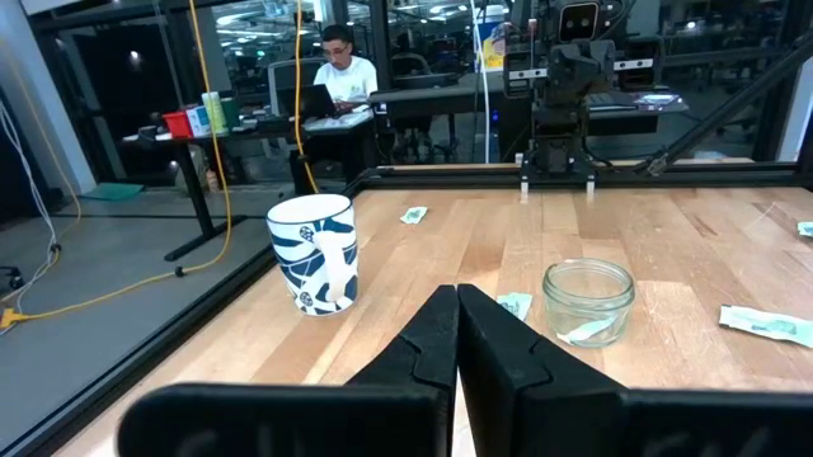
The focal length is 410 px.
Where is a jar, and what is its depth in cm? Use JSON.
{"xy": [588, 286], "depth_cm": 37.6}
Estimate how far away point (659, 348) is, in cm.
33.2
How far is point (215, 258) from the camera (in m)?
2.74
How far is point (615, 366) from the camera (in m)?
0.32
